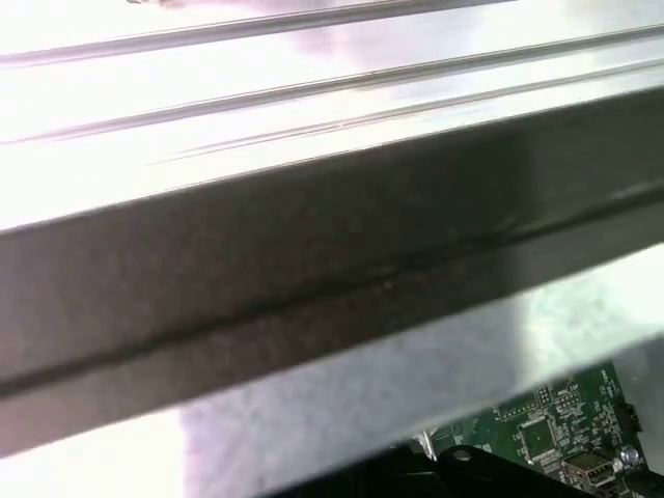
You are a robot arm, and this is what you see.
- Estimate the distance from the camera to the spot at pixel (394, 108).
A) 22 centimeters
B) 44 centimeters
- A
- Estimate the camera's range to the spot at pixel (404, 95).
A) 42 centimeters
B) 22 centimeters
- B
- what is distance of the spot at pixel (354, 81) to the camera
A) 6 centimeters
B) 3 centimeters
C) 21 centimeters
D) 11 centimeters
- C
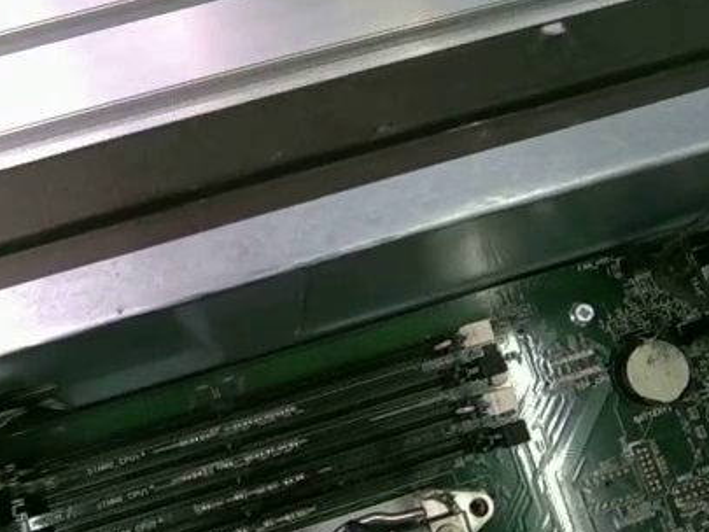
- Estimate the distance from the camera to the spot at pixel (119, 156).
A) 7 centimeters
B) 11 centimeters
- A
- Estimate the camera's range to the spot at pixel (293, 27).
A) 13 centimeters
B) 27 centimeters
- B
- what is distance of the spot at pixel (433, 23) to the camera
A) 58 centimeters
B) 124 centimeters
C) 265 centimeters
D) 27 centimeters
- D
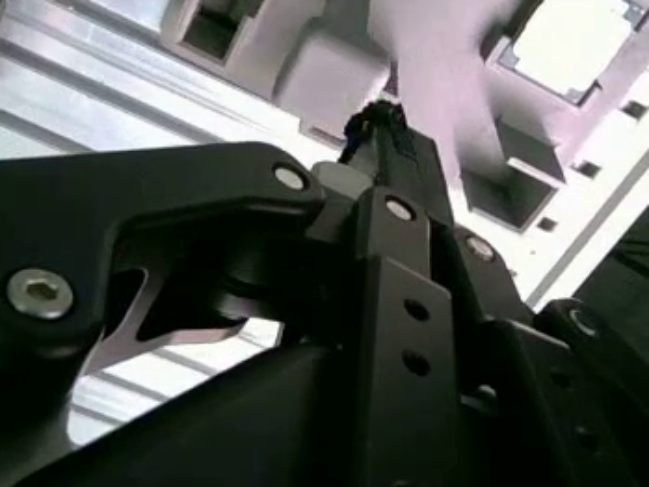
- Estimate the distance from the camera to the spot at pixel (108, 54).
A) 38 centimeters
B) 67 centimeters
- A
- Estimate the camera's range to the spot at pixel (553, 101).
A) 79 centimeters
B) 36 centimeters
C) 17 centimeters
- B
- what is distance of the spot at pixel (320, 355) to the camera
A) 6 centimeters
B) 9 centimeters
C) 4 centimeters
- B
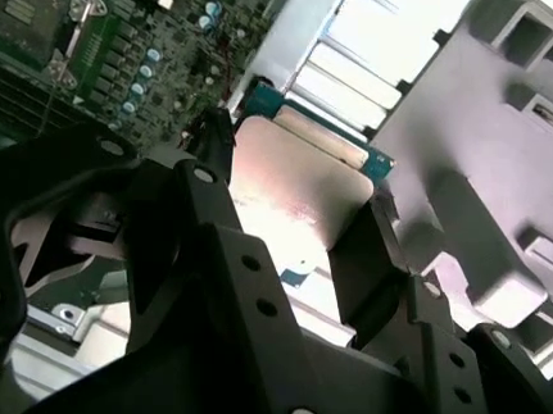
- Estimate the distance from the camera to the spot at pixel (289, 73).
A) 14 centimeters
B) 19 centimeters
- B
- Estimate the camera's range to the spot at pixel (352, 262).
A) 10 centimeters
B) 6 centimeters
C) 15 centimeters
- C
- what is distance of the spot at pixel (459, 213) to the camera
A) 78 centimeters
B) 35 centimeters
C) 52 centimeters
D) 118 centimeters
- B
